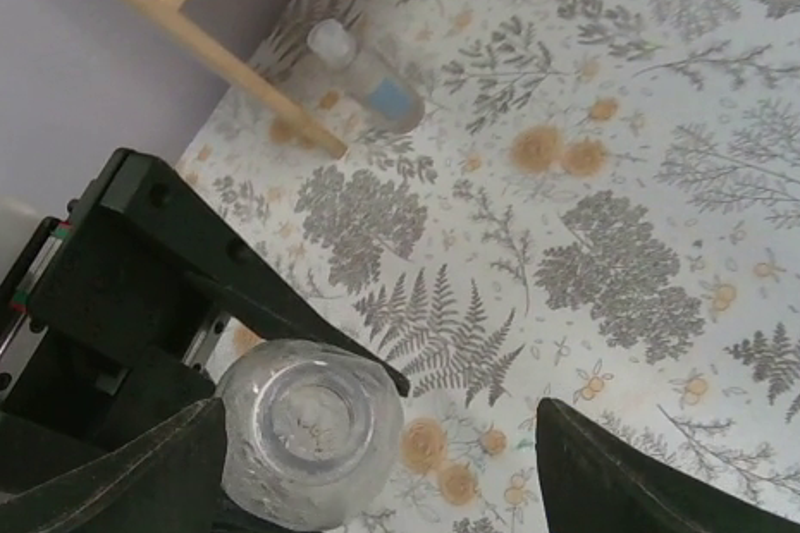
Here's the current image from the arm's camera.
### How far to go forward till I'm level with the bottle cap seen at column 334, row 43?
A) 40.0 centimetres
B) 75.2 centimetres
A) 40.0 centimetres

### Sideways move to line up with the bottle cap seen at column 334, row 43, please.
A) right: 3.9 centimetres
B) left: 3.9 centimetres
B) left: 3.9 centimetres

